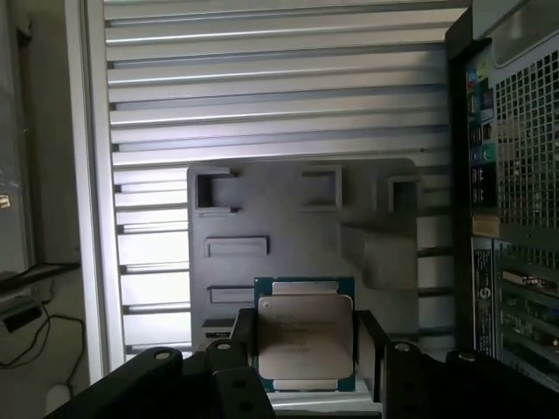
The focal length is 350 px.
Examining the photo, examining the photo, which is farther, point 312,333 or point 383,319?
point 383,319

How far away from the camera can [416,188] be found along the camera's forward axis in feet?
0.93

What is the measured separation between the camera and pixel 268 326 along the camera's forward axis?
139 millimetres

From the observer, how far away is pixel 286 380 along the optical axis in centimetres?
13.6

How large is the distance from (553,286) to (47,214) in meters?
1.33

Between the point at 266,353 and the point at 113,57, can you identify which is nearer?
the point at 266,353

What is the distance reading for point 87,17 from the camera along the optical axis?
0.33 m

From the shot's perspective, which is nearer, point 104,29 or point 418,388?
point 418,388

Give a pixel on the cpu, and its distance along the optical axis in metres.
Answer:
(303,335), 0.137 metres

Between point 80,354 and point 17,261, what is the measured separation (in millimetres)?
381

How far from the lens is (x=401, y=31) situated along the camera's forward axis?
32.1cm

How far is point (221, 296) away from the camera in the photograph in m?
0.31

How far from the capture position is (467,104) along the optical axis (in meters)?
0.30

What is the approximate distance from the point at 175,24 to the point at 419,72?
236 millimetres

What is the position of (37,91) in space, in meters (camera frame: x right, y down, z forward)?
(-0.810, -0.411, 1.141)

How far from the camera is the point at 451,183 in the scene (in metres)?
0.32

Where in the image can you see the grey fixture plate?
(287, 218)

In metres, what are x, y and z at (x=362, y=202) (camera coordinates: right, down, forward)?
(0.078, -0.011, 0.319)

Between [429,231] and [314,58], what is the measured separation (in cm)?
19.7
